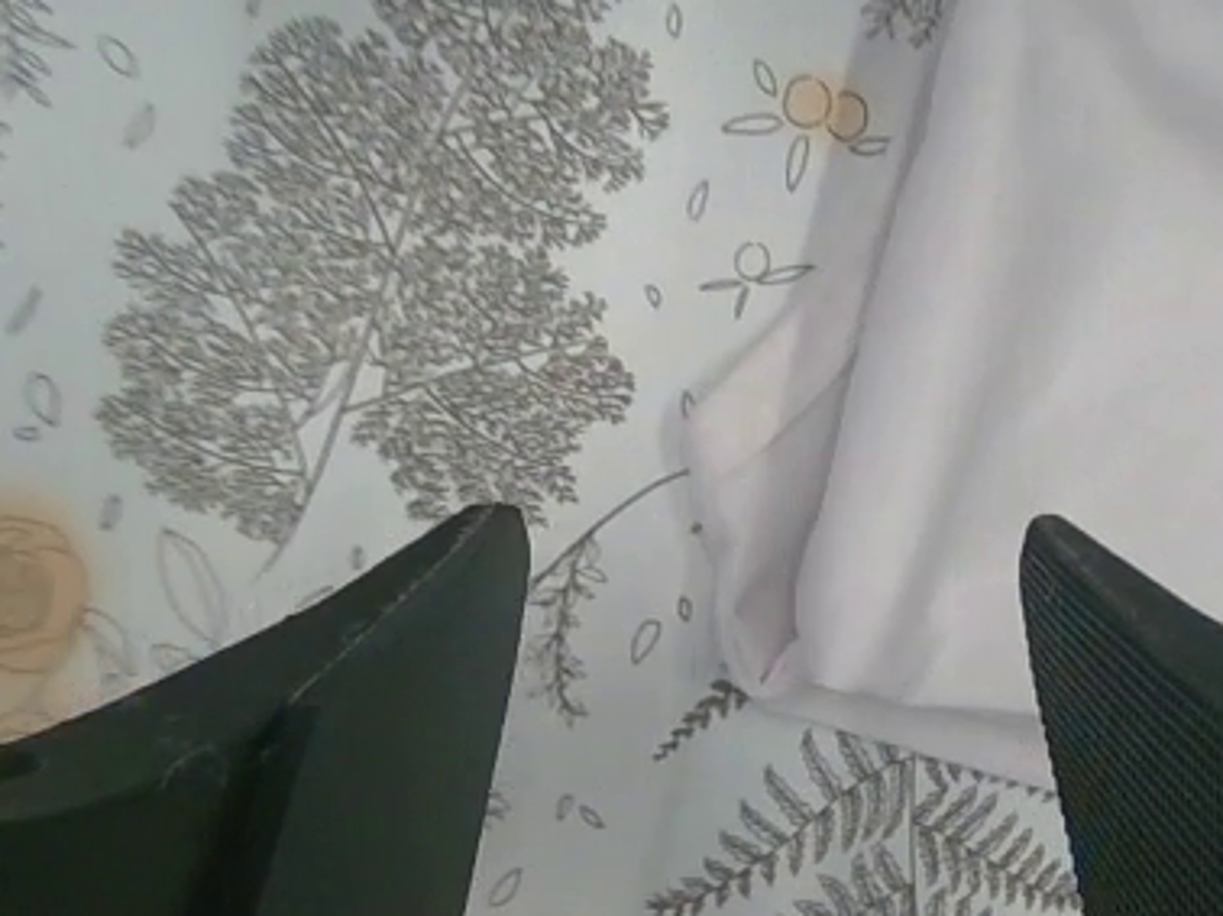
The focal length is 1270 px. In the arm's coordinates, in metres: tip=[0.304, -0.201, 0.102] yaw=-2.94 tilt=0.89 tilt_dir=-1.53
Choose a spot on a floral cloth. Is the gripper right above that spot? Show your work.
Floral cloth: pixel (351, 33)
Spot straight below the gripper: (677, 482)
Offset right in the picture ≈ -0.059 m
Offset up in the picture ≈ 0.078 m
Picture right, in the arm's axes = (cos(yaw), sin(yaw)) = (cos(-2.94), sin(-2.94)) = (-0.980, -0.200)
Picture up, in the arm's axes = (-sin(yaw), cos(yaw)) = (0.200, -0.980)
Move = offset right · picture right + offset up · picture up = -0.059 · (-0.980, -0.200) + 0.078 · (0.200, -0.980) = (0.073, -0.065) m
Target = tip + move = (0.304, -0.201) + (0.073, -0.065) = (0.377, -0.266) m
Length of the move = √(0.073² + (-0.065)²) = 0.098 m
Lined up (within 0.02 m)? 0.098 ≥ 0.02, so no
